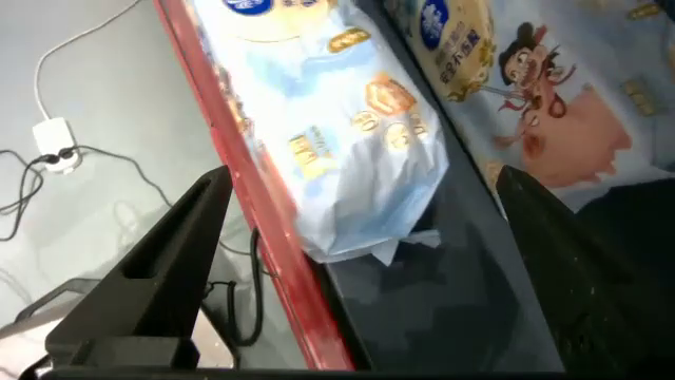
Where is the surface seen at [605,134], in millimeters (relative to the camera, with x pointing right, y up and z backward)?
(118, 24, -149)

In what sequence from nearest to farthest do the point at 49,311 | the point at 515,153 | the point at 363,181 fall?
1. the point at 363,181
2. the point at 515,153
3. the point at 49,311

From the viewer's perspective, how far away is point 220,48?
0.545 feet

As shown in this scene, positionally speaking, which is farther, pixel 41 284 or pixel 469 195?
pixel 41 284

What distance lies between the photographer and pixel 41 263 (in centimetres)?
106.2

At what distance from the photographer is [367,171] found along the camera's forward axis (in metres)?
0.137

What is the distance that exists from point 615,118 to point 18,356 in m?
1.077

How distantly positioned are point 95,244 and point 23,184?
1.057 feet

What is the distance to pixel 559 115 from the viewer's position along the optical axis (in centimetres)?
16.5

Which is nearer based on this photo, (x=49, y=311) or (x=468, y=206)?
(x=468, y=206)

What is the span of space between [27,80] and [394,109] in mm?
1573

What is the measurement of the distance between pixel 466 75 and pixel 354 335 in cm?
16.8

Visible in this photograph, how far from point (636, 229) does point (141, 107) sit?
135.6cm

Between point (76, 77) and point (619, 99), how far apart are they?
154.5 cm

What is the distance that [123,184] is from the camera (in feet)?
3.742

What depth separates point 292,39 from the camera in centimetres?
15.8

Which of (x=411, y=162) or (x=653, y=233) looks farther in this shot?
(x=653, y=233)

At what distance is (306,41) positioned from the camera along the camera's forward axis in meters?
0.158

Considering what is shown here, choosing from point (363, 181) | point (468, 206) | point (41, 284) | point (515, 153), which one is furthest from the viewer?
point (41, 284)

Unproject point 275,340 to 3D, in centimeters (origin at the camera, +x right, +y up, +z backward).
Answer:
(-16.3, -42.5, -98.0)

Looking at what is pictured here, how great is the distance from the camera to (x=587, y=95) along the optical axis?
0.156m

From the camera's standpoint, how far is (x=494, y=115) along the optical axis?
0.647 ft

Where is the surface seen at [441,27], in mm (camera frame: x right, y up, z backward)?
(66, 100, -212)
